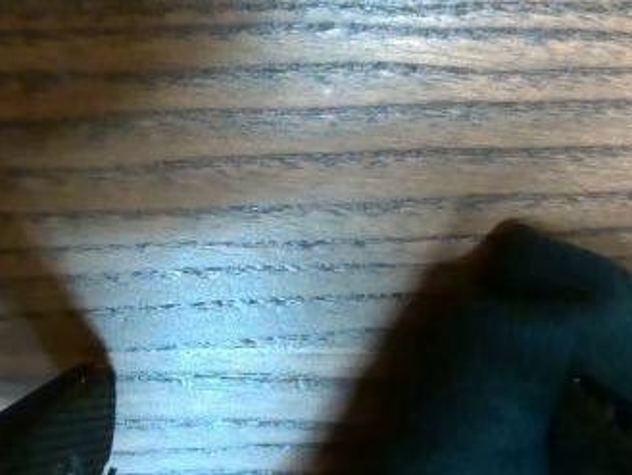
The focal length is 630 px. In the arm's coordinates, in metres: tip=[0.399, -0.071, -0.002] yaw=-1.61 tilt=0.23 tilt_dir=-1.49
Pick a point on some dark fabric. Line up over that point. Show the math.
Dark fabric: at (536, 312)
Where the gripper would land: (318, 356)
Error right in the picture ≈ 0.035 m
Error up in the picture ≈ 0.008 m
Picture right, in the arm's axes = (cos(yaw), sin(yaw)) = (cos(-1.61), sin(-1.61)) = (-0.039, -0.999)
Picture up, in the arm's axes = (-sin(yaw), cos(yaw)) = (0.999, -0.039)
Move = error right × picture right + error up × picture up = 0.035 × (-0.039, -0.999) + 0.008 × (0.999, -0.039) = (0.007, -0.035) m
New position = tip + move = (0.399, -0.071) + (0.007, -0.035) = (0.406, -0.106) m
Distance to move = √(0.007² + (-0.035)²) = 0.036 m
Lined up before the move (within 0.02 m)? 0.036 ≥ 0.02, so no
